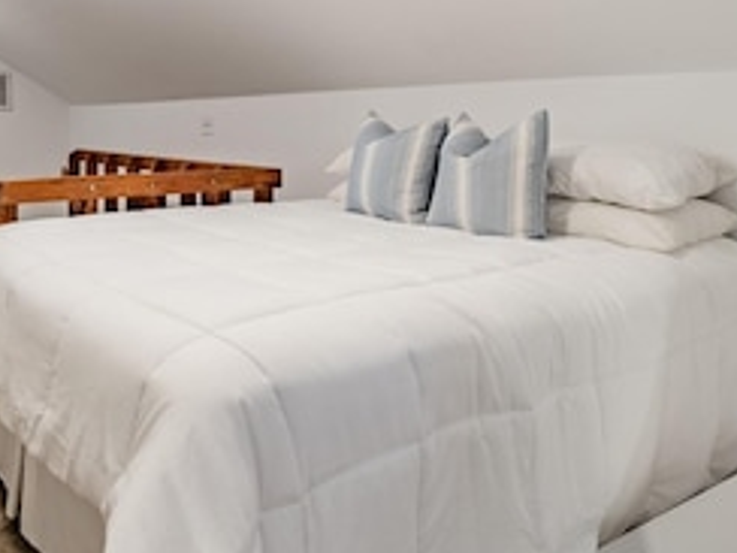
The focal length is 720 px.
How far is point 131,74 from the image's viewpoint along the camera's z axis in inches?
178

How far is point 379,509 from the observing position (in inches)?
50.1

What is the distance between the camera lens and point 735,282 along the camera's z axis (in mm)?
2243

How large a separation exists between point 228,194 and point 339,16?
0.98m

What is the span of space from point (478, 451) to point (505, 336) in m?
0.21

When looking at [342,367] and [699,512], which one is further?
[699,512]

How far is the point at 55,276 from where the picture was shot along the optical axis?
60.7 inches

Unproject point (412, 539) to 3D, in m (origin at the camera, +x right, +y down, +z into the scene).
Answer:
(0.04, 0.41, 1.34)

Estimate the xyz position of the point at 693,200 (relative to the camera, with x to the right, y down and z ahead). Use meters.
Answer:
(0.85, -0.25, 2.34)

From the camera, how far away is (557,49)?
2.62 meters

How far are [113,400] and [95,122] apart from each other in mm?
5064

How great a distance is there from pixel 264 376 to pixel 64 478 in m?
0.49

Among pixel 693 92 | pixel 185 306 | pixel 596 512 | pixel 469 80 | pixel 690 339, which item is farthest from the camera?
pixel 469 80

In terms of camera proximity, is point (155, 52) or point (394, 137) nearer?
point (394, 137)

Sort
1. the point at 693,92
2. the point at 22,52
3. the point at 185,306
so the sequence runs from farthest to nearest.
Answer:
1. the point at 22,52
2. the point at 693,92
3. the point at 185,306

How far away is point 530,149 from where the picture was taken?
2.28 meters

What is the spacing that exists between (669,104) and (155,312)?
1.91m

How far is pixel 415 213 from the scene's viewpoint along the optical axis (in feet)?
8.26

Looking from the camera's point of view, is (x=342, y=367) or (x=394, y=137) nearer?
(x=342, y=367)

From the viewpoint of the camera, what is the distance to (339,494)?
1208mm

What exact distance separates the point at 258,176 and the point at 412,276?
182cm

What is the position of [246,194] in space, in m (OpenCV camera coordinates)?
(-0.67, -0.44, 3.83)

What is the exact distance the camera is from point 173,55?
12.9ft
